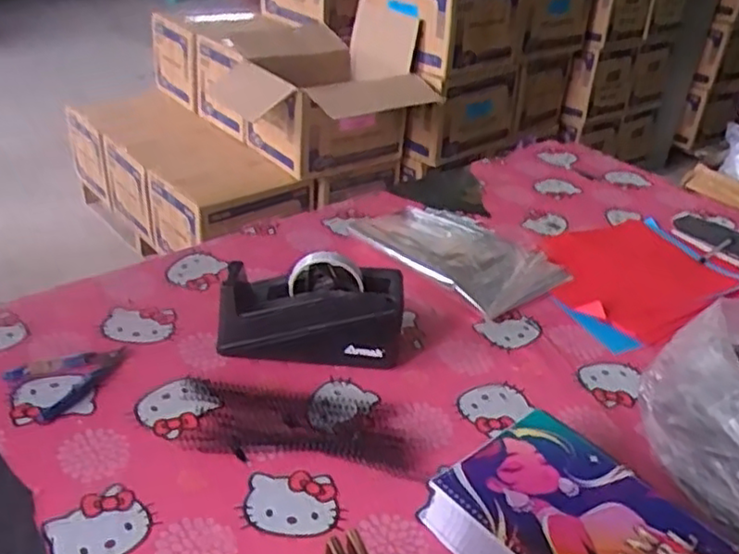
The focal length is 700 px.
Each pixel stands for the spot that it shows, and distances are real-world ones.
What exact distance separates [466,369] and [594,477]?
0.244 m

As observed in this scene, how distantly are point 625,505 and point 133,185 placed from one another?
7.628 ft

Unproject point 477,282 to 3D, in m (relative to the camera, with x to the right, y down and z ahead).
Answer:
(0.146, 0.007, 0.950)

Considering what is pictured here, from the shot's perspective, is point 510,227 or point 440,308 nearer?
point 440,308

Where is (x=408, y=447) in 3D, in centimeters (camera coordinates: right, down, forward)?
(3.8, 16.4, 67.4)

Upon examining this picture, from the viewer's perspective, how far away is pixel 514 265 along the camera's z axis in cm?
98.7

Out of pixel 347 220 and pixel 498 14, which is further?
pixel 498 14

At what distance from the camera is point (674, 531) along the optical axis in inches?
22.04

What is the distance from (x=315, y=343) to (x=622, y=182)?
2.784ft

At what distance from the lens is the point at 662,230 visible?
1.170m

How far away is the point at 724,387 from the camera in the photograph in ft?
2.063

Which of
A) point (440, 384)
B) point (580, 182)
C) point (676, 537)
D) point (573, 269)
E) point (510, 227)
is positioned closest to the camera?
point (676, 537)

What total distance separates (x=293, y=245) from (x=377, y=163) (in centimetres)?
160.3

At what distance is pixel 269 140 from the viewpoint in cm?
248.0

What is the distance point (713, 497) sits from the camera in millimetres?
636

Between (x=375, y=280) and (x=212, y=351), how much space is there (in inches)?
8.21

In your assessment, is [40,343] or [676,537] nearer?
[676,537]

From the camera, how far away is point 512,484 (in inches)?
23.38

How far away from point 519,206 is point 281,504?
0.798m

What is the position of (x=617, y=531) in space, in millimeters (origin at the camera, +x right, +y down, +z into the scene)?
(197, 202, 558)

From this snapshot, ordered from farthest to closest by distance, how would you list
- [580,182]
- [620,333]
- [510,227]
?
1. [580,182]
2. [510,227]
3. [620,333]

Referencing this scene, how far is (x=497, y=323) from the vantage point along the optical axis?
0.897 meters

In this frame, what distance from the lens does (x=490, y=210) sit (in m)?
1.213
